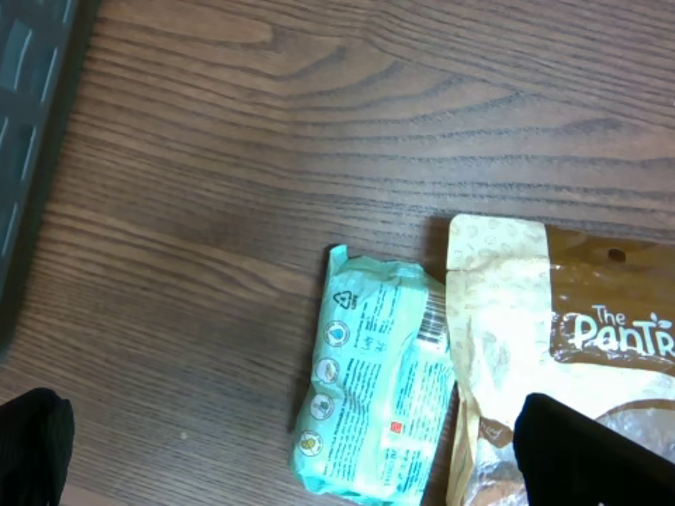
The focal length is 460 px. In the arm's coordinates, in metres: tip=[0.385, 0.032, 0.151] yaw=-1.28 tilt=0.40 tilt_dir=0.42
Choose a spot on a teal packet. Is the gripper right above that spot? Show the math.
Teal packet: at (371, 416)
Where the gripper would land: (301, 299)
Gap right in the image: about 0.036 m
Gap up in the image: about -0.054 m
Image right, in the arm's axes = (cos(yaw), sin(yaw)) = (cos(-1.28), sin(-1.28)) = (0.287, -0.958)
Image up, in the arm's axes = (-sin(yaw), cos(yaw)) = (0.958, 0.287)
Move = gap right * image right + gap up * image up = 0.036 * (0.287, -0.958) + (-0.054) * (0.958, 0.287) = (-0.041, -0.050) m
Target = tip + move = (0.385, 0.032) + (-0.041, -0.050) = (0.344, -0.018) m
Length of the move = sqrt((-0.041)^2 + (-0.050)^2) = 0.065 m
Lined up (within 0.02 m)? 0.065 >= 0.02, so no
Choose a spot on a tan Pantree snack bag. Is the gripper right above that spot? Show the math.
Tan Pantree snack bag: at (592, 316)
Where the gripper would land: (301, 299)
Gap right in the image: about 0.125 m
Gap up in the image: about 0.003 m
Image right, in the arm's axes = (cos(yaw), sin(yaw)) = (cos(-1.28), sin(-1.28)) = (0.287, -0.958)
Image up, in the arm's axes = (-sin(yaw), cos(yaw)) = (0.958, 0.287)
Move = gap right * image right + gap up * image up = 0.125 * (0.287, -0.958) + 0.003 * (0.958, 0.287) = (0.039, -0.119) m
Target = tip + move = (0.385, 0.032) + (0.039, -0.119) = (0.424, -0.087) m
Length of the move = sqrt(0.039^2 + (-0.119)^2) = 0.125 m
Lined up (within 0.02 m)? 0.125 >= 0.02, so no
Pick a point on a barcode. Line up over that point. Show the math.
Barcode: at (431, 335)
Where the gripper would land: (301, 299)
Gap right in the image: about 0.065 m
Gap up in the image: about -0.013 m
Image right, in the arm's axes = (cos(yaw), sin(yaw)) = (cos(-1.28), sin(-1.28)) = (0.287, -0.958)
Image up, in the arm's axes = (-sin(yaw), cos(yaw)) = (0.958, 0.287)
Move = gap right * image right + gap up * image up = 0.065 * (0.287, -0.958) + (-0.013) * (0.958, 0.287) = (0.006, -0.066) m
Target = tip + move = (0.385, 0.032) + (0.006, -0.066) = (0.391, -0.034) m
Length of the move = sqrt(0.006^2 + (-0.066)^2) = 0.066 m
Already lined up (within 0.02 m)? 0.066 >= 0.02, so no
